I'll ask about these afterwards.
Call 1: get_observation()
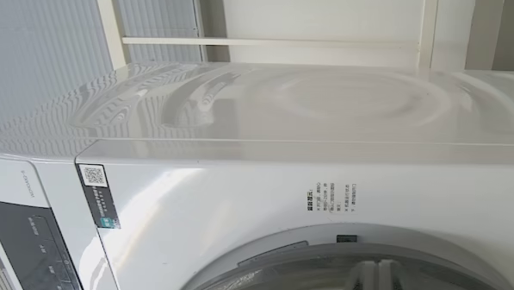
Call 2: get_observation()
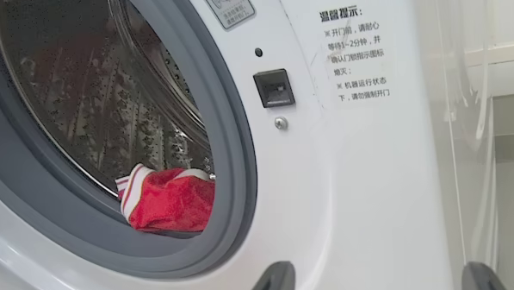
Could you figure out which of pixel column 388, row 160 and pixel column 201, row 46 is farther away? Pixel column 201, row 46
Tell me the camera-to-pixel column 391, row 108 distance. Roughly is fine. About 21 centimetres
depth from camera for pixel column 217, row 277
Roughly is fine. About 39 centimetres
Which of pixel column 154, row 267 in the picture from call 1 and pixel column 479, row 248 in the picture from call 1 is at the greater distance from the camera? Pixel column 154, row 267 in the picture from call 1
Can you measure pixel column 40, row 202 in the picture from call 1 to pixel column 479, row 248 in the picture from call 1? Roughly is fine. About 42 centimetres
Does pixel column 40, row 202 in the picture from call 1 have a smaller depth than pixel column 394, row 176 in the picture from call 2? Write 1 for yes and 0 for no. 0
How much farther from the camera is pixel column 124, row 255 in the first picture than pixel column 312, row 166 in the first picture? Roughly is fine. About 8 centimetres
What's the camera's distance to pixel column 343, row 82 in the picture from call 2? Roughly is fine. About 22 centimetres
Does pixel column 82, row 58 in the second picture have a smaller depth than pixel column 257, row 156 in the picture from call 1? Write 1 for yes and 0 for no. 0
